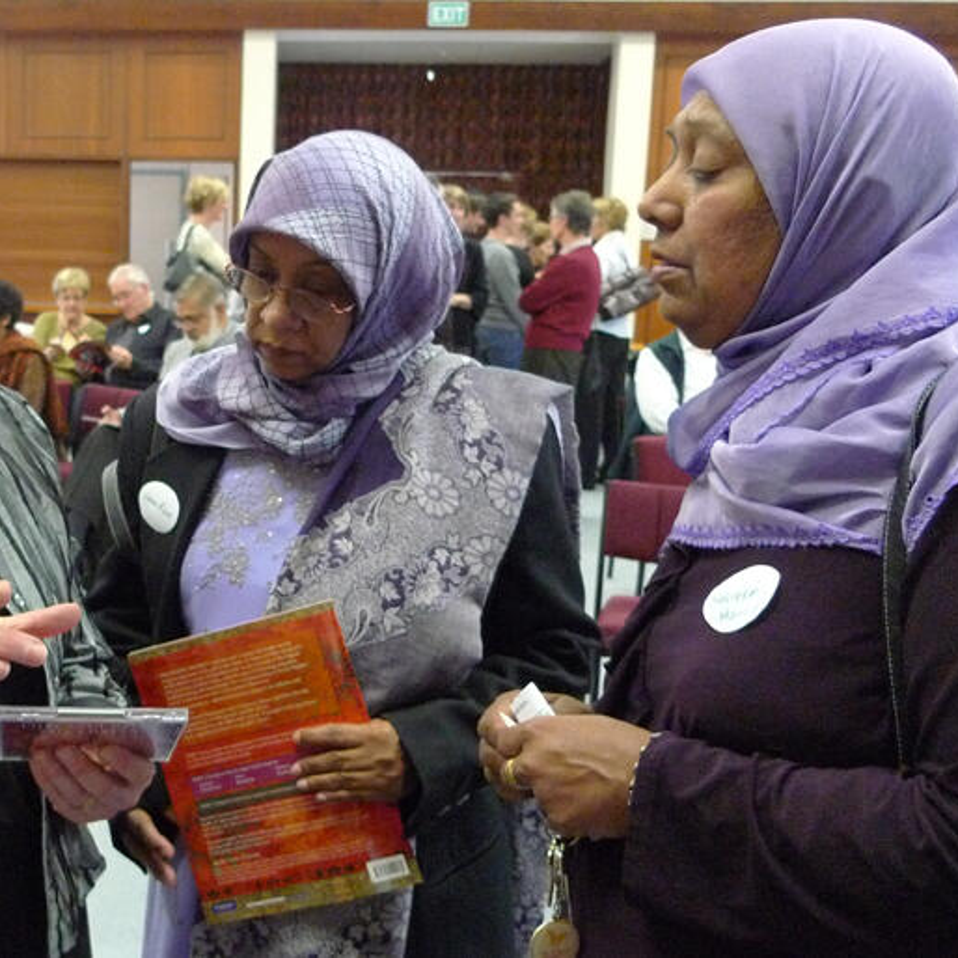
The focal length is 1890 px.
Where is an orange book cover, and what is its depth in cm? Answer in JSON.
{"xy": [256, 763], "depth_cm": 147.9}
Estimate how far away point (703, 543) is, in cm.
122.9
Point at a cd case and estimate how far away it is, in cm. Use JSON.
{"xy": [77, 729], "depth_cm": 129.9}
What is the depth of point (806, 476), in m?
1.17
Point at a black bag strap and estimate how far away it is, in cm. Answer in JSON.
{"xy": [897, 584], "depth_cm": 111.4}
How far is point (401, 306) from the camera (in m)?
1.57
